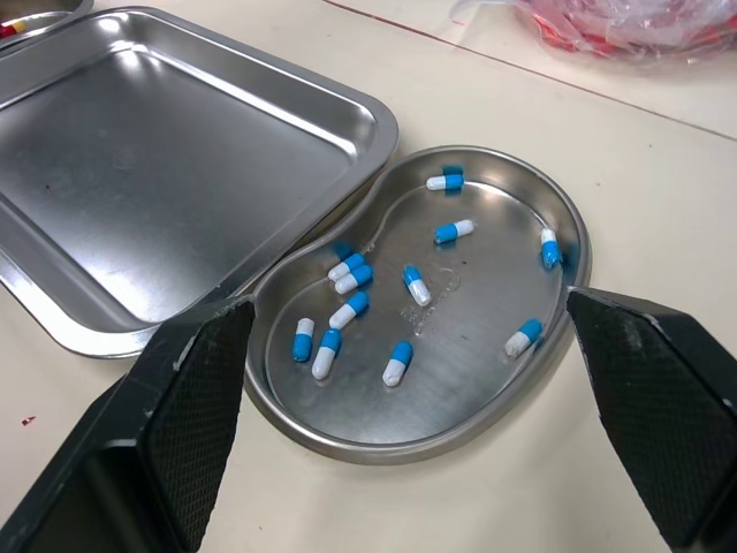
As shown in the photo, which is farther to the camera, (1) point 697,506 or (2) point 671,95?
(2) point 671,95

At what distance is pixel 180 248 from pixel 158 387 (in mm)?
196

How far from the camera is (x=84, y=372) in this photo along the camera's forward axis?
199mm

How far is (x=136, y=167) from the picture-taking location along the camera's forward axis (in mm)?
285

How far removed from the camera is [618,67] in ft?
1.04

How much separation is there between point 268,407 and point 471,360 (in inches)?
3.38

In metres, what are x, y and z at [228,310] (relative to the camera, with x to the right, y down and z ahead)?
(-0.027, 0.006, 0.085)

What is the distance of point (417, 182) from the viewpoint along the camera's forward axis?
0.25m

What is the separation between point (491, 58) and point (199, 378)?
1.116 ft

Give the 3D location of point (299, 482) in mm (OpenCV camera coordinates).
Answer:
(-26, 77, 167)

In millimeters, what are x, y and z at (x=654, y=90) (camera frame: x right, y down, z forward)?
(193, -125, 300)

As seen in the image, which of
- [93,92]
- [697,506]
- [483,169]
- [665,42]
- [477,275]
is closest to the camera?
[697,506]

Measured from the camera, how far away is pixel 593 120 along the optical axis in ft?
0.93

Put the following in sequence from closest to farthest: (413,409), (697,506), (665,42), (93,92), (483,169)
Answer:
(697,506) → (413,409) → (483,169) → (665,42) → (93,92)

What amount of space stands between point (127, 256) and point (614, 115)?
30.5 centimetres

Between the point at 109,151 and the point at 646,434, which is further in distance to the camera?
the point at 109,151

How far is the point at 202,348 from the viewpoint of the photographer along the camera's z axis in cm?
7.2

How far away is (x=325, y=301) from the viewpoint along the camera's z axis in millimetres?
211

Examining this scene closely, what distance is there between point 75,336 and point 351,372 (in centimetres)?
11.7

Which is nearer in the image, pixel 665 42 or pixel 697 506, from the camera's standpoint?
pixel 697 506

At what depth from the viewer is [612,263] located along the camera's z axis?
0.22 m

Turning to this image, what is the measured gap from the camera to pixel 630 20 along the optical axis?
290 millimetres

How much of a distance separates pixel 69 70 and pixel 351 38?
0.743ft
